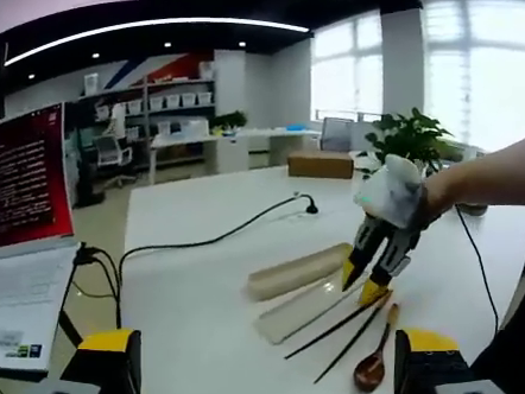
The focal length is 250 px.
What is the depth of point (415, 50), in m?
2.233
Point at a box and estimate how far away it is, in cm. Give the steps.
Pixel: (305, 163)
Edges: (287, 162), (353, 165)
Size in pixels = √((353 − 287)² + (165 − 162)²) = 66 px
Real size ≈ 30.4 cm
Depth = focal length × real size / size in pixels = 250 × 30.4 / 66 = 115.2 cm
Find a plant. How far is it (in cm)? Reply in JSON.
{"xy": [227, 121], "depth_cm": 326.6}
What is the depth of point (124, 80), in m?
4.108
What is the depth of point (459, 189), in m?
0.263
